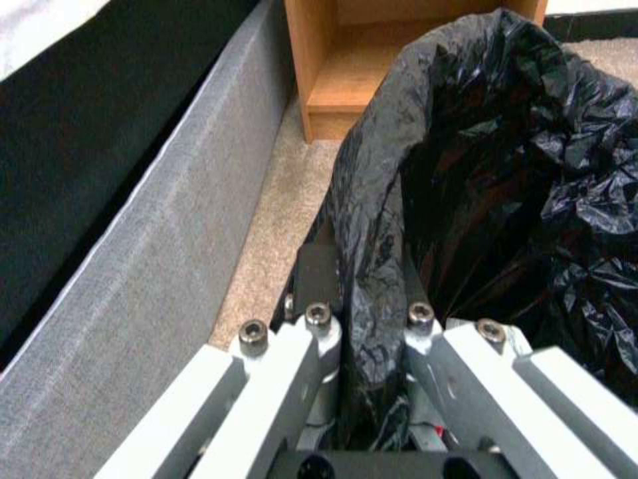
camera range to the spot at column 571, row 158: 6.8in.
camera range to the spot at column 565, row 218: 7.2in.
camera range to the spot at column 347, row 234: 4.3in.
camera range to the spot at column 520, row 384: 2.7in.
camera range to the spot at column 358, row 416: 3.5in.
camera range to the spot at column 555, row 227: 7.3in.
